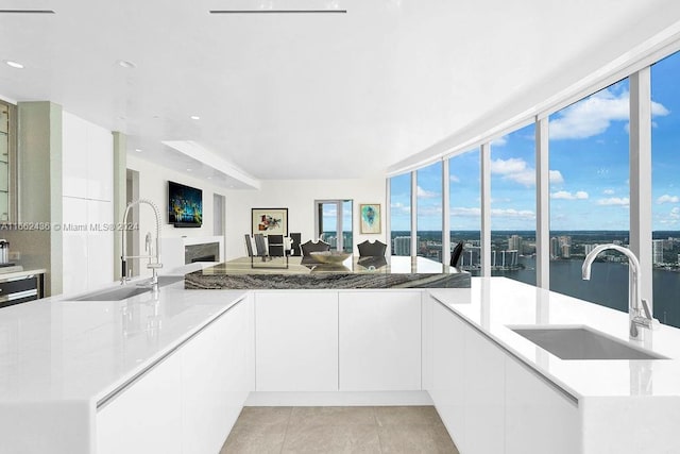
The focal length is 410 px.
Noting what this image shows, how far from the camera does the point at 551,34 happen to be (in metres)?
2.53

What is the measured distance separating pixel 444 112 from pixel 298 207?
23.9 ft

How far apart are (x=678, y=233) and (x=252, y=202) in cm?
1001

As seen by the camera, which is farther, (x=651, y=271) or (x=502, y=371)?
(x=651, y=271)

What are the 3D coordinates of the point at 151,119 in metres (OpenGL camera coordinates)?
(-2.03, 1.15, -4.46)

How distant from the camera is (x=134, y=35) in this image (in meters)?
2.48

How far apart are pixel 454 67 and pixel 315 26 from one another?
1216mm

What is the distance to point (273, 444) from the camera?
235 cm

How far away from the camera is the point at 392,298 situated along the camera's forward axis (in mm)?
2693

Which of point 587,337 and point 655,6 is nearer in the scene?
point 587,337

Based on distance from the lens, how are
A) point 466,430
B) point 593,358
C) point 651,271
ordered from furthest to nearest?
point 651,271
point 466,430
point 593,358

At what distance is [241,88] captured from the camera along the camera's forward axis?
352cm

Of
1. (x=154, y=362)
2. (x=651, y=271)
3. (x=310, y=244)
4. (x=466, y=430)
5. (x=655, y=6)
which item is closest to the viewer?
(x=154, y=362)

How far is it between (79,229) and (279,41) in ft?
10.3

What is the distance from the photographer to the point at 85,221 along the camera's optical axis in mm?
4426

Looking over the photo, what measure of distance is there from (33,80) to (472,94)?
364 centimetres

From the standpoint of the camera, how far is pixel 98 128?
15.4 feet

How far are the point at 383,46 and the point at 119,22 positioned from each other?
1548 millimetres

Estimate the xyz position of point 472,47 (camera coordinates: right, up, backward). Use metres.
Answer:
(0.86, 1.17, -2.70)

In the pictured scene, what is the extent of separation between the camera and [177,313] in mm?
1791

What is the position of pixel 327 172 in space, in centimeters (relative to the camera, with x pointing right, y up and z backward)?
(-29, 127, -970)

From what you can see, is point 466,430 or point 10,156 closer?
point 466,430

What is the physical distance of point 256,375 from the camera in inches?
106
